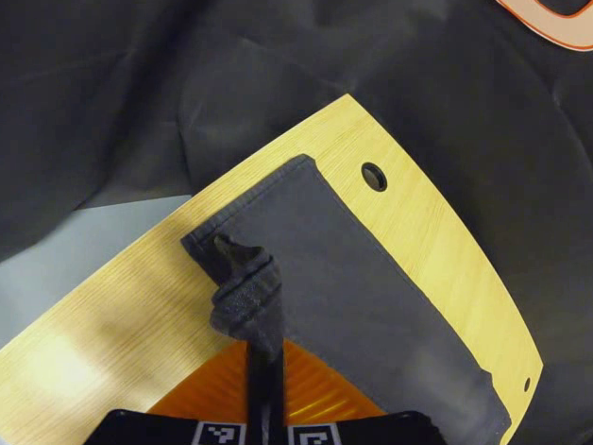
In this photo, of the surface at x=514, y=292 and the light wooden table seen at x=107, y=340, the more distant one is the surface at x=514, y=292.
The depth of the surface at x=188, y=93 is 24.9 in.
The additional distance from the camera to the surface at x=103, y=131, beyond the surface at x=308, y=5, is 3.6 in.
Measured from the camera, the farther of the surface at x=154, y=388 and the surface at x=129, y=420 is the surface at x=154, y=388.
